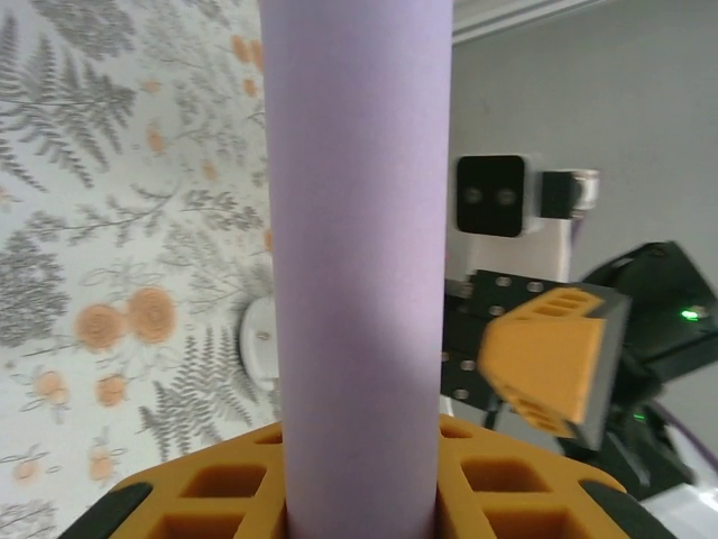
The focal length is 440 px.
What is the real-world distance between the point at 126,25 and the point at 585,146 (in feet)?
2.097

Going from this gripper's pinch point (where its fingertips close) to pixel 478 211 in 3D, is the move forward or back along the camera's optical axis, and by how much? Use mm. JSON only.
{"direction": "forward", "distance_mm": 131}

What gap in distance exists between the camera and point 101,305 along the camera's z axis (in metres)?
0.271

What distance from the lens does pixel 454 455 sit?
7.1cm

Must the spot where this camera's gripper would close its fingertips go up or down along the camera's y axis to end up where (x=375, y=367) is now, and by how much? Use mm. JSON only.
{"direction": "up", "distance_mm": 23}

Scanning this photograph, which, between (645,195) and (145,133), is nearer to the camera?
(145,133)

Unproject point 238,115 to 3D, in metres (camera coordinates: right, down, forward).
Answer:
(-0.115, -0.154, 0.437)

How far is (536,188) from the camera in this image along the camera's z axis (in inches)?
8.28

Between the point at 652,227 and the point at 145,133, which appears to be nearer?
the point at 145,133

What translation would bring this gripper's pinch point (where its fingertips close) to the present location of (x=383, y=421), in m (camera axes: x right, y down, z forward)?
(0.002, -0.017, -0.040)

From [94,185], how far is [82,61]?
0.083m

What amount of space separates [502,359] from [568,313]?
0.103 ft

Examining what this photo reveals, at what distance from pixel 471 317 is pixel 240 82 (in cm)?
35.8

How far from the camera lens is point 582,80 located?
2.225ft

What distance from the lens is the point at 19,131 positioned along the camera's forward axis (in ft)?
0.791

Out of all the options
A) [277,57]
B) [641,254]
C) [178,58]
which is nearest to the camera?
[277,57]

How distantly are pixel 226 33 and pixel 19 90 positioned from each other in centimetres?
24.4

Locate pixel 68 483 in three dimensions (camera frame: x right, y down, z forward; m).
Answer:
(-0.155, 0.116, 0.238)

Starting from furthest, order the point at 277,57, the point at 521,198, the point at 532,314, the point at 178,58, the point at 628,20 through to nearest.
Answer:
the point at 628,20
the point at 178,58
the point at 521,198
the point at 532,314
the point at 277,57

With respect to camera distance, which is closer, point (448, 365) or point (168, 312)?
point (448, 365)

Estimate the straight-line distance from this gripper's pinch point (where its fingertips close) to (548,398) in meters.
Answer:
0.070

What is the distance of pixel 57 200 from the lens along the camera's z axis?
25.5 centimetres

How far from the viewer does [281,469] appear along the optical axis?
68mm

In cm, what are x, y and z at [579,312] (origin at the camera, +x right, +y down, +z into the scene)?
(7.6, 1.4, 14.8)

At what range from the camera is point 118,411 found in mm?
271

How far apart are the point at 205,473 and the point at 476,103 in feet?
2.554

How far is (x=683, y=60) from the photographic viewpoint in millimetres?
622
